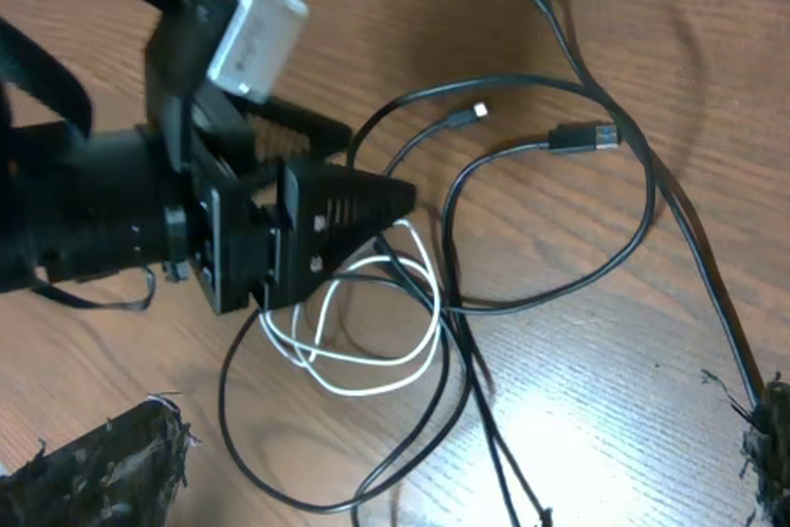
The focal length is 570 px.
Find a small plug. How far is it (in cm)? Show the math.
Pixel: (573, 137)
Endpoints: (549, 141), (617, 132)
Apparent size = √((617 - 549)² + (141 - 132)²) = 69 px
True size ≈ 3.9 cm
Depth = focal length × true size / apparent size = 570 × 3.9 / 69 = 32.2 cm
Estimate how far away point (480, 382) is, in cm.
36.2
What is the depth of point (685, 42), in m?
0.309
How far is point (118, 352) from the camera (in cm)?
54.5
